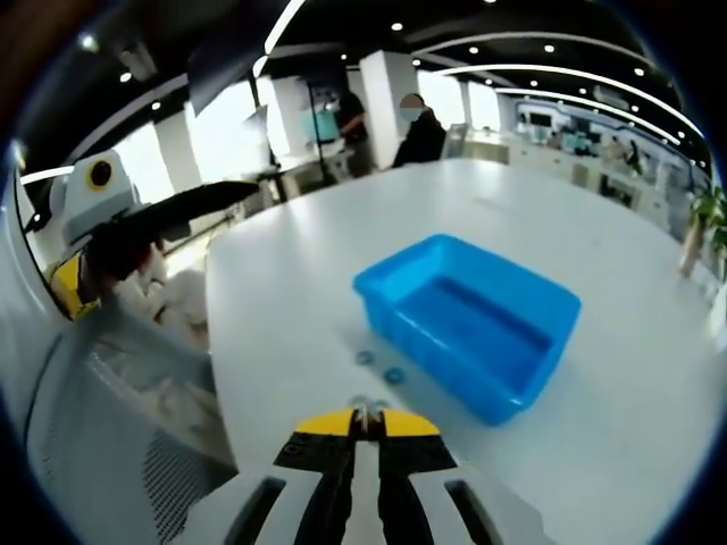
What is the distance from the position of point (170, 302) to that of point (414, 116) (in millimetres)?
1888

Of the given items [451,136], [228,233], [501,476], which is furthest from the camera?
[451,136]

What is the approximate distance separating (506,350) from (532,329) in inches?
1.50

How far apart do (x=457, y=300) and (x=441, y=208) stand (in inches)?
11.67

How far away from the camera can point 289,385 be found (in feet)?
0.640

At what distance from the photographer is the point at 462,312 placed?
0.743ft

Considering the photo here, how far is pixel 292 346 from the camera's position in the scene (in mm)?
232

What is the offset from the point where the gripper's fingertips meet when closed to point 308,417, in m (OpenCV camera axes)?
(-0.050, 0.037, 0.043)

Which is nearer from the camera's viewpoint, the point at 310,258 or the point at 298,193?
the point at 310,258

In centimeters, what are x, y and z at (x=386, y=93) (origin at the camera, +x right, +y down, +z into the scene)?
(31.8, -308.4, 278.7)

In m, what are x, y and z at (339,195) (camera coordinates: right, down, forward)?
(-0.079, -0.283, 0.663)

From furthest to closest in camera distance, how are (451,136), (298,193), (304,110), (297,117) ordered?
(297,117) → (298,193) → (304,110) → (451,136)

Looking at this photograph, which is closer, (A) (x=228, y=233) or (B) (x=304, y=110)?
(A) (x=228, y=233)

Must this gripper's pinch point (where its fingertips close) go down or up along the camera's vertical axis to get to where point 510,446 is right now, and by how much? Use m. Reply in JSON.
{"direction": "down", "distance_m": 0.046}

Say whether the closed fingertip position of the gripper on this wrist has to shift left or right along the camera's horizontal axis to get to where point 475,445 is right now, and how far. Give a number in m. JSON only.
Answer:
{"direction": "right", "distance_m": 0.071}

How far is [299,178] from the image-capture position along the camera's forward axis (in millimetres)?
2594

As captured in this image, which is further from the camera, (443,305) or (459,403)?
(443,305)

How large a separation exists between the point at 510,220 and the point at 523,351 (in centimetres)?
31.5

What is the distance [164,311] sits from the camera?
723 mm

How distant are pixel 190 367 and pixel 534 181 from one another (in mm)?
1016

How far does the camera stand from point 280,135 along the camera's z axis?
325.0 centimetres

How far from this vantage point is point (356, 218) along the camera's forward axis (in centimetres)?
48.2

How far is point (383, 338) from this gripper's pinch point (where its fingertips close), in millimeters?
101

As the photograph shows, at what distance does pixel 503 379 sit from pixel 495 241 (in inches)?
9.71

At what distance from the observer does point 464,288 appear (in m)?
0.250

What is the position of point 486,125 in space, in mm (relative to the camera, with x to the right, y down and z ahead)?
(2760, -3833, 4030)

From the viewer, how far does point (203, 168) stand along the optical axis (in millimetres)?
2818
